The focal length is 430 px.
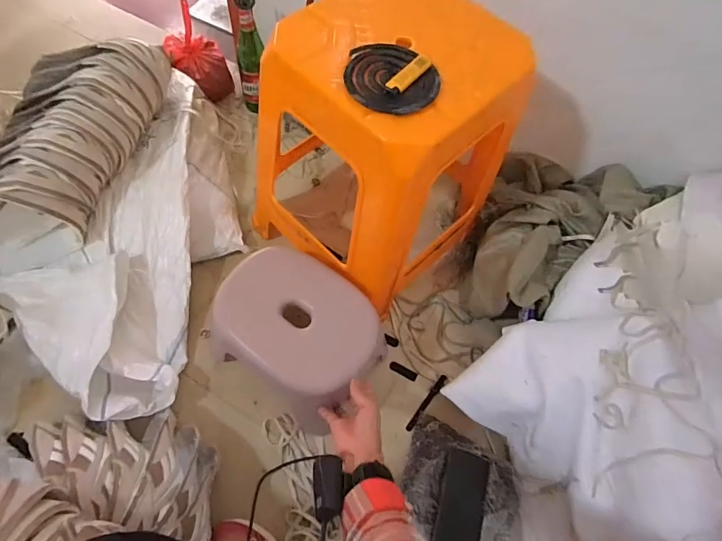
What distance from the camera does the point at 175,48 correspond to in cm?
105.8

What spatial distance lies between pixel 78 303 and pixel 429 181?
691 millimetres

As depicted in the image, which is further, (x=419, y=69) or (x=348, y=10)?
(x=348, y=10)

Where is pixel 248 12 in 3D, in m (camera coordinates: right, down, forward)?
(-0.252, -0.572, 0.933)

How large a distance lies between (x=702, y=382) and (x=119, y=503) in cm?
89.3

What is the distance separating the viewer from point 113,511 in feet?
1.937

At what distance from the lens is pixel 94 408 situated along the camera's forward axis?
0.697 m

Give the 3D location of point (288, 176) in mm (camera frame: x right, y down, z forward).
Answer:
(-181, -233, 1052)

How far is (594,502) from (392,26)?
29.75 inches

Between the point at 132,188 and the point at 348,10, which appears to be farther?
the point at 132,188

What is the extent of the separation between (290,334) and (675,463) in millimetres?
561

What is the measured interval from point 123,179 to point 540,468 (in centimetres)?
98.9

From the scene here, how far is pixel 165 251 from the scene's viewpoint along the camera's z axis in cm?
84.7

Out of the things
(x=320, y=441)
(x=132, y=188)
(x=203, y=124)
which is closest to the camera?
(x=320, y=441)

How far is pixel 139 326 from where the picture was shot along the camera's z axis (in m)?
0.827

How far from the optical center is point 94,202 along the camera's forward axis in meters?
0.865

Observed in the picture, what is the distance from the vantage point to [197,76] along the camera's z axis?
3.572 ft

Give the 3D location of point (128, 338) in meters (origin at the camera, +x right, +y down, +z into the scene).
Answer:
(-0.464, 0.136, 0.820)

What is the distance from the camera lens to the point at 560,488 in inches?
28.70

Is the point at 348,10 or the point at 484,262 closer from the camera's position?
the point at 348,10

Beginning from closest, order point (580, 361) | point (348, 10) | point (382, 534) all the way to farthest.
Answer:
point (382, 534) < point (348, 10) < point (580, 361)

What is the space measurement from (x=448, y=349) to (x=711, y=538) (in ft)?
1.498

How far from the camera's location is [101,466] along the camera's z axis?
0.632 metres
